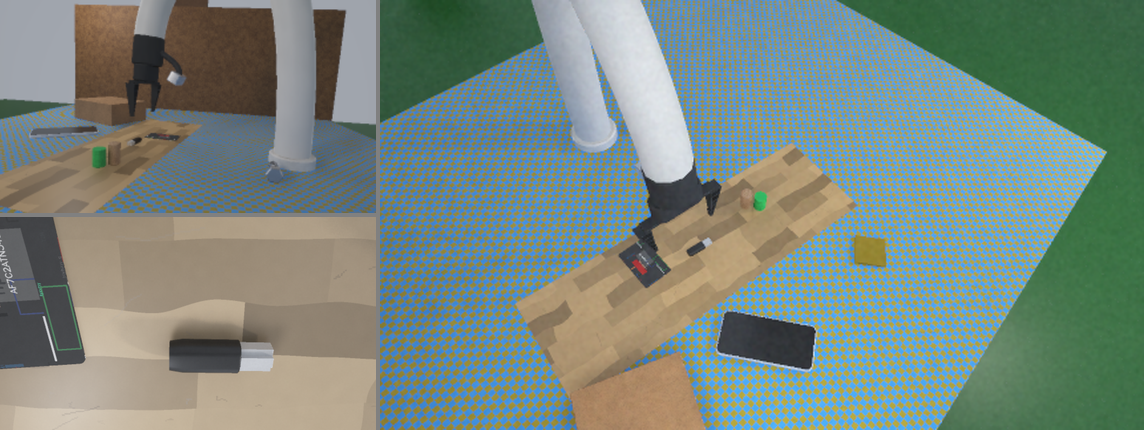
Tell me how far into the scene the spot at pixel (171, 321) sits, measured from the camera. The spot at pixel (171, 321) lies at roughly 6 inches from the camera.
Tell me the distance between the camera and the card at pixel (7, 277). The camera is separated from the card at pixel (7, 277) by 6 inches.
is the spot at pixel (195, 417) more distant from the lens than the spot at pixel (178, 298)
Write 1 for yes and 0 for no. 1
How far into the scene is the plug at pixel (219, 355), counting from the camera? Relative to the camera, the plug at pixel (219, 355) sits at a depth of 6 inches.
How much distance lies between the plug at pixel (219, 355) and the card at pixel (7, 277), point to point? In the real scene, the plug at pixel (219, 355) and the card at pixel (7, 277) are separated by 4 inches, point to point.
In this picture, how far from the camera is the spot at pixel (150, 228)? The depth at the spot at pixel (150, 228) is 6 inches.
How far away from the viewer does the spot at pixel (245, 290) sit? In this image, the depth of the spot at pixel (245, 290) is roughly 6 inches.
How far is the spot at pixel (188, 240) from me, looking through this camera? In this image, the depth of the spot at pixel (188, 240) is roughly 6 inches.
